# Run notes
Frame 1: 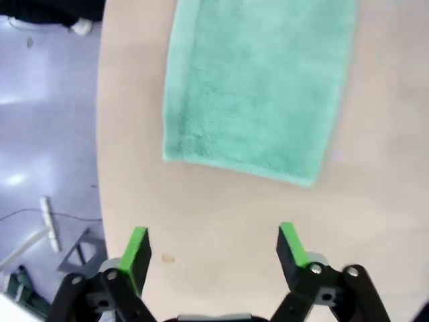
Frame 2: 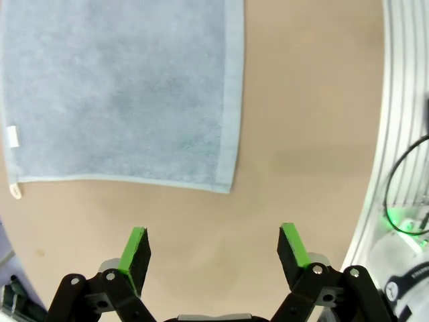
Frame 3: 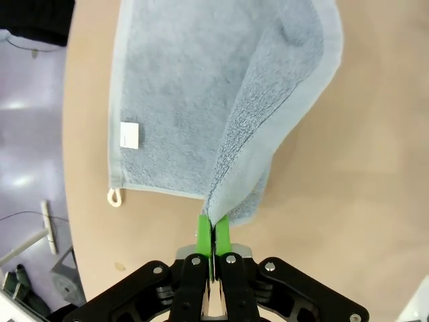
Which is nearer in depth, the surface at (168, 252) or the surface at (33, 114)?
The surface at (168, 252)

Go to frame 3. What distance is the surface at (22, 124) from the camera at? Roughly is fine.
Approx. 146 centimeters

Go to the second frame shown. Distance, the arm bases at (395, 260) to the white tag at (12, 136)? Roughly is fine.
Approx. 68 centimeters

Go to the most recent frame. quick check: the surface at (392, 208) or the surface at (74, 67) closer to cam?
The surface at (392, 208)

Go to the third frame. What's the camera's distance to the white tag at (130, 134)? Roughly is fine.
Approx. 29 centimeters

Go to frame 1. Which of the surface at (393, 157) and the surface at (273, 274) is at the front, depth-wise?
The surface at (393, 157)

